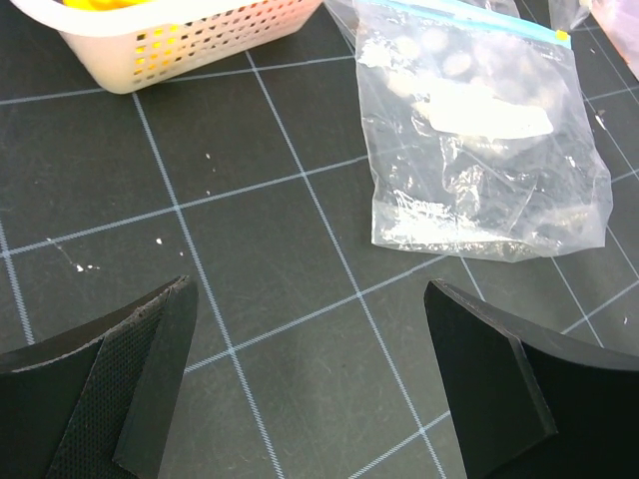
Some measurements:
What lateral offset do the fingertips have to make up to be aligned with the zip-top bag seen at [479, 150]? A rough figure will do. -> 15 centimeters right.
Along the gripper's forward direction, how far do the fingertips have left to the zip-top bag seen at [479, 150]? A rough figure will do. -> 21 centimeters.
